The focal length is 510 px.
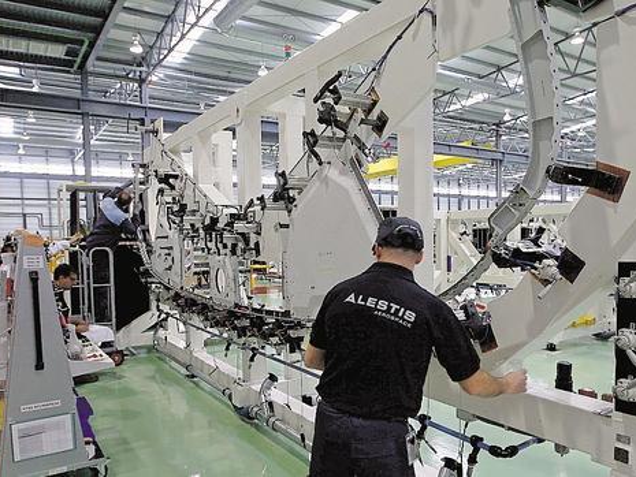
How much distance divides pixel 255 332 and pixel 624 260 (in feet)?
8.70

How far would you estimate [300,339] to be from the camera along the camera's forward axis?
3.22 m

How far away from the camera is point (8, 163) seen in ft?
76.2

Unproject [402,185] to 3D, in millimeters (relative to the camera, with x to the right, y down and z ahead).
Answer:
(425, -266, 2503)

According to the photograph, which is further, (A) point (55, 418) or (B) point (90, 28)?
(B) point (90, 28)

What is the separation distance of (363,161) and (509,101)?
41.3 ft

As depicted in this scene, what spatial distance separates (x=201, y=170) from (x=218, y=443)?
2741mm

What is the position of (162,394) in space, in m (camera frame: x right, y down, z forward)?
(-1.53, 1.54, 5.09)

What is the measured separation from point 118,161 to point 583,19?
2529 centimetres

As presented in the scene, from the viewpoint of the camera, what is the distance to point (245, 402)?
14.0 ft

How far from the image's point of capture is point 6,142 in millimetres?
21602

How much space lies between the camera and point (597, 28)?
4.92 feet

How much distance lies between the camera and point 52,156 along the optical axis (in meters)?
23.9

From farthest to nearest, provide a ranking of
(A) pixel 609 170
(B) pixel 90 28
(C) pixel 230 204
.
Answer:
(B) pixel 90 28, (C) pixel 230 204, (A) pixel 609 170

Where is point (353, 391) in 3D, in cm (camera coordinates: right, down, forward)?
(12, 51, 168)

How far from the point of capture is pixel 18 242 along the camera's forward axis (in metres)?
3.17

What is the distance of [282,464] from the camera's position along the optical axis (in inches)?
136

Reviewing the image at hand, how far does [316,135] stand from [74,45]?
9.16 metres

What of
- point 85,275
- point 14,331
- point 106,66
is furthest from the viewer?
point 106,66

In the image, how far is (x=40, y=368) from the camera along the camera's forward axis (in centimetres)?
300

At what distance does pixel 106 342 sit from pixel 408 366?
17.3 feet

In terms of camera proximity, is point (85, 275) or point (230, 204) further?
point (85, 275)

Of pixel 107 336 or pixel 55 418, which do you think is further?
pixel 107 336
